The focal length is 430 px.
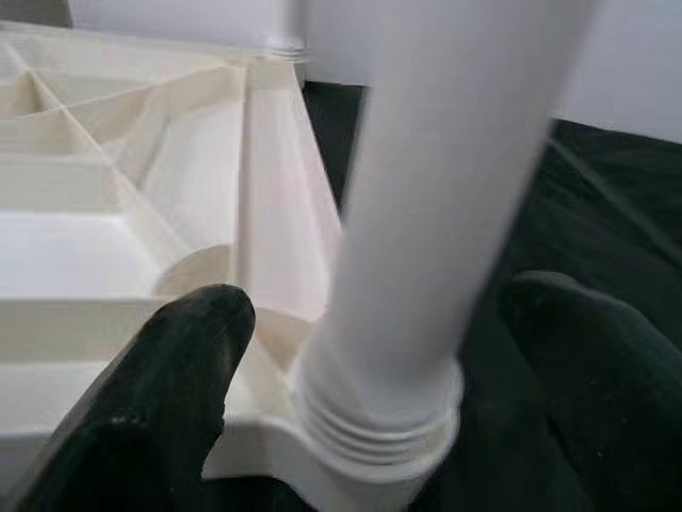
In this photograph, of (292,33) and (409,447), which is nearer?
(409,447)

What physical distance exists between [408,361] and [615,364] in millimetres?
41

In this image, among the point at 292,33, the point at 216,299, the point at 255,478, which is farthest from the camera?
the point at 292,33

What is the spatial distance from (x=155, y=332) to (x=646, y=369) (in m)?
0.077

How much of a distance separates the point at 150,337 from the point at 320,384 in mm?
50

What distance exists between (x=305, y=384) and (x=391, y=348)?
30 millimetres

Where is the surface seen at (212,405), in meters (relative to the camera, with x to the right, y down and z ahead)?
(-0.022, 0.026, 0.072)

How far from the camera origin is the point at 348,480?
0.109 meters

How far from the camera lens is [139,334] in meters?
0.073

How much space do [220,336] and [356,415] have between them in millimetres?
43

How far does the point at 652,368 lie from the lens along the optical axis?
64mm

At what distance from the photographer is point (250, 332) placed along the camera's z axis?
9.5 centimetres

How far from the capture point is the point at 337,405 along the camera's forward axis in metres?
0.106

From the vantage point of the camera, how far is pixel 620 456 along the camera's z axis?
0.063 meters

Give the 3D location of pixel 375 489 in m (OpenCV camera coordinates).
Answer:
(0.009, 0.061, 0.109)

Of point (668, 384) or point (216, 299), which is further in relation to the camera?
point (216, 299)

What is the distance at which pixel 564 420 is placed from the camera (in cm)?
7.4

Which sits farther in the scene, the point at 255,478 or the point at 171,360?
the point at 255,478

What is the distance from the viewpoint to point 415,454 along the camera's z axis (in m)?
0.109

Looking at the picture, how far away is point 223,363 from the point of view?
7.8 centimetres

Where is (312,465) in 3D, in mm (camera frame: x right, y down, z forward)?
(-8, 57, 114)

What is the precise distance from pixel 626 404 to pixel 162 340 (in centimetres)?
7.2

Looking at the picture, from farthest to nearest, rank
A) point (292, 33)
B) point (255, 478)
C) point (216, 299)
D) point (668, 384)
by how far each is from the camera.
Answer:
point (292, 33), point (255, 478), point (216, 299), point (668, 384)
